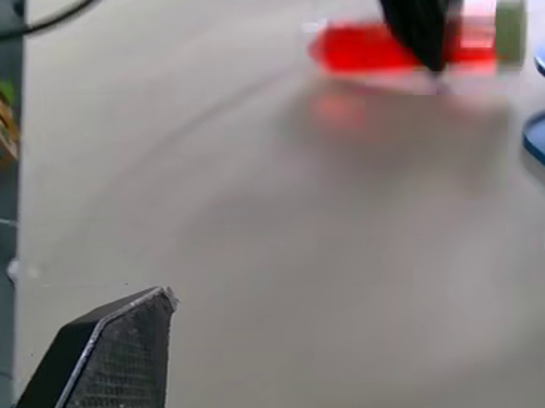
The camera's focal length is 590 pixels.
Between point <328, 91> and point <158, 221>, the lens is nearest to point <158, 221>.
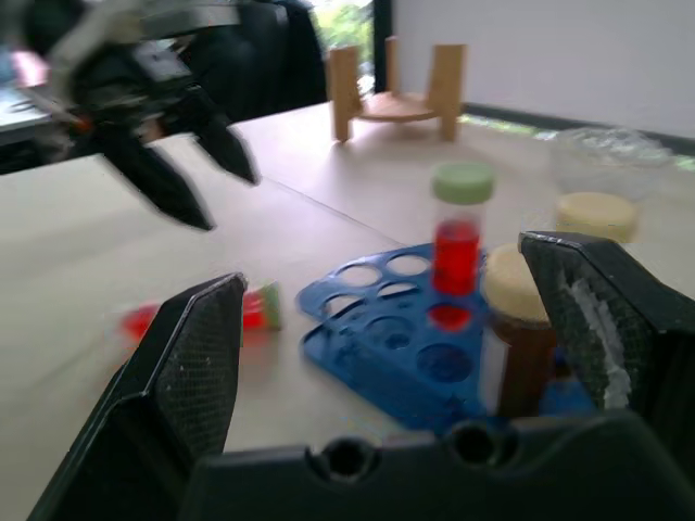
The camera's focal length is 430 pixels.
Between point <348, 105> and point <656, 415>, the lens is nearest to point <656, 415>.
